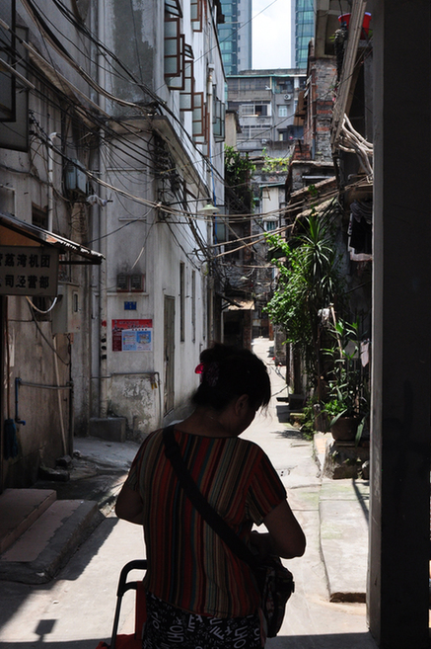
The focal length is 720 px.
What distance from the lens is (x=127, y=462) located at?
11.0 metres

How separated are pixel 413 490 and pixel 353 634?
3.48 ft

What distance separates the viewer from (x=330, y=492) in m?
8.82

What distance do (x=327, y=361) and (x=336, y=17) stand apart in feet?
22.4

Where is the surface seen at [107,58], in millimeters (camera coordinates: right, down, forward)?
(-1968, -4858, 13090)

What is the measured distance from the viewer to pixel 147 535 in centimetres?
253

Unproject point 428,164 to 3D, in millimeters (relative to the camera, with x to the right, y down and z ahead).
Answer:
(1243, -933, 4226)

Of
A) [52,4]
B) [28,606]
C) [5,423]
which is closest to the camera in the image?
[28,606]

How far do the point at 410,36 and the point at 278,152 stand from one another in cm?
4475

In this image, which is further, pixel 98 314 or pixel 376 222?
pixel 98 314

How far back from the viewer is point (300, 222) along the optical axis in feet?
49.2

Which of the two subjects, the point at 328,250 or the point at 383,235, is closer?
the point at 383,235

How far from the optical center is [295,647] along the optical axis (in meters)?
4.38

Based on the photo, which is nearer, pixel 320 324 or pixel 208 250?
pixel 320 324

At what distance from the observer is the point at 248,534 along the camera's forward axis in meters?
2.50

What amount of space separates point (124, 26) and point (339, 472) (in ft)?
29.3

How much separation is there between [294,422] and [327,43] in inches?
341

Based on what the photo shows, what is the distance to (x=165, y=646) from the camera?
2.43 m

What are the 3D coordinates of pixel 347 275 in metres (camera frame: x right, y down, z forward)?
(2.56, -0.96, 14.07)

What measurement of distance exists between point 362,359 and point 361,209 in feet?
6.66

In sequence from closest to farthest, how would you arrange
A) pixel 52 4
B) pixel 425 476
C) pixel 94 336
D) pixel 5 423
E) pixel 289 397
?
pixel 425 476, pixel 5 423, pixel 52 4, pixel 94 336, pixel 289 397

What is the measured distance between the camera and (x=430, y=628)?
457 centimetres

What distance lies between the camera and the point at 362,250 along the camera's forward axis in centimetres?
998
